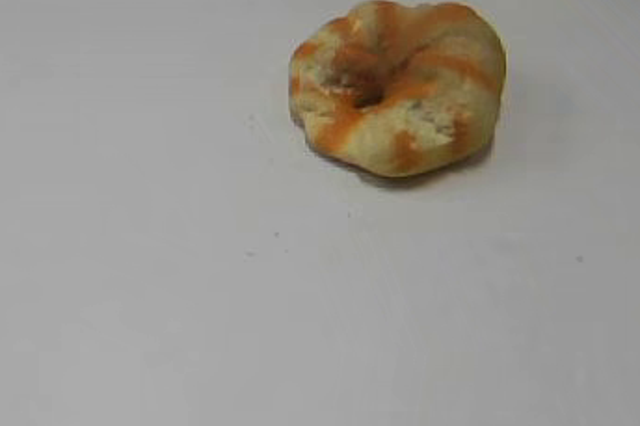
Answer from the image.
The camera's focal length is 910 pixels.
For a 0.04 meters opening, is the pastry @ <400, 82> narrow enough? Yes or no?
No
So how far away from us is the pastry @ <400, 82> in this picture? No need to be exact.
Approximately 16 inches.
